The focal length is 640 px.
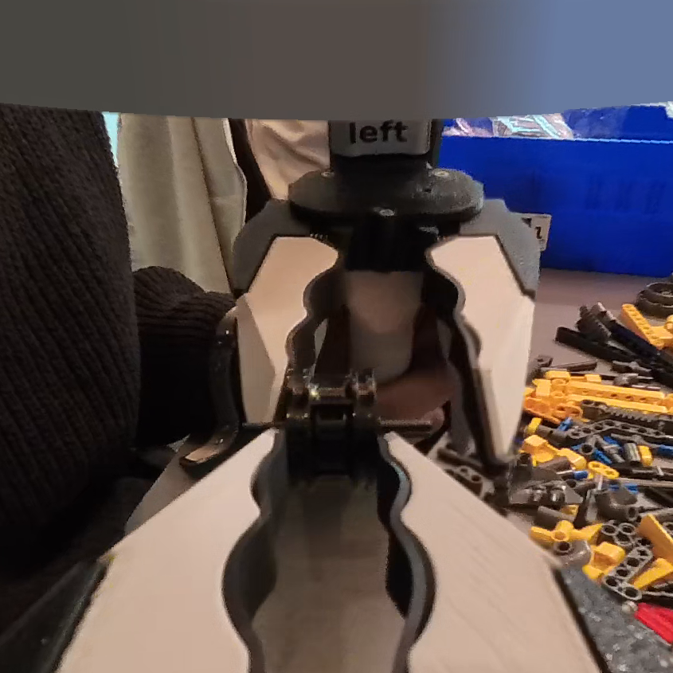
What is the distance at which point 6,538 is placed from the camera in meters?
0.234

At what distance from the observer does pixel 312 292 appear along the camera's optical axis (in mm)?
212

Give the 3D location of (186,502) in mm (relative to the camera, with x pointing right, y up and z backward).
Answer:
(-25, -28, -104)

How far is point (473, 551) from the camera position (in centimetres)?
9.2

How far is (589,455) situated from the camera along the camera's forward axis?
0.316 metres

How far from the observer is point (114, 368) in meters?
0.278

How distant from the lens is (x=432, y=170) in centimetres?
27.7

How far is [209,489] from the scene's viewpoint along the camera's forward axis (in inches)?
4.27

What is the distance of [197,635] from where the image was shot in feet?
0.248

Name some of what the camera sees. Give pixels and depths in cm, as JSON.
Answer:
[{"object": "small black wheel hub", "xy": [328, 401], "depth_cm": 14.6}]
